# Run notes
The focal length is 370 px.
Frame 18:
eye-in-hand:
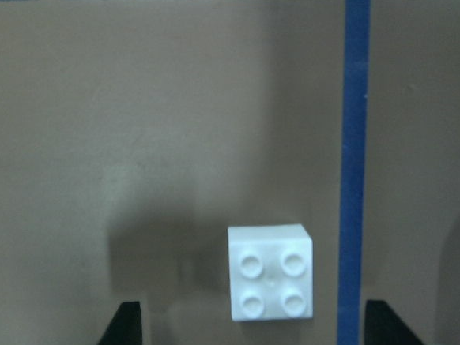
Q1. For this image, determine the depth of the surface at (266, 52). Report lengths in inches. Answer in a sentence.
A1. The camera is 6.0 inches from the surface at (266, 52).

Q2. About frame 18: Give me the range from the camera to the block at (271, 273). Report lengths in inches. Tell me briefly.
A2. Roughly 5.9 inches.

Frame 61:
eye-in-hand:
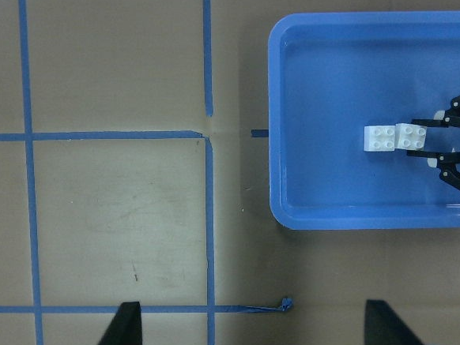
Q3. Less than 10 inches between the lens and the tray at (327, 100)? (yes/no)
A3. no

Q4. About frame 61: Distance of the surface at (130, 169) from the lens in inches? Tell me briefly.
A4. Approximately 19.3 inches.

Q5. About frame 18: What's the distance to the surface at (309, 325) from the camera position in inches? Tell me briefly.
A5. Looks like 6.9 inches.

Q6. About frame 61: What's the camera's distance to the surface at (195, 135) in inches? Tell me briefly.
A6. About 19.2 inches.

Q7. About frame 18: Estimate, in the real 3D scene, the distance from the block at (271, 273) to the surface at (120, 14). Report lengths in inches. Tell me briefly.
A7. ~4.8 inches

